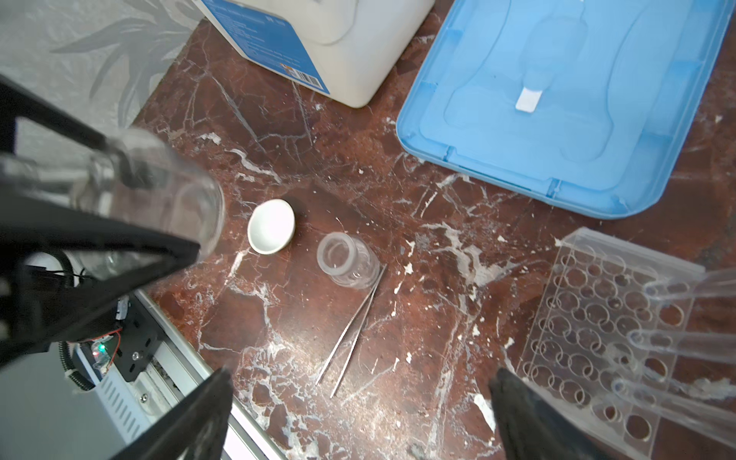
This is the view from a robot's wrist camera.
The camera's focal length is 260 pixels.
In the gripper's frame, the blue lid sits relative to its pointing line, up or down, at 0.080 metres up.
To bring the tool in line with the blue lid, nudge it right.
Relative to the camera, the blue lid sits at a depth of 0.269 metres.
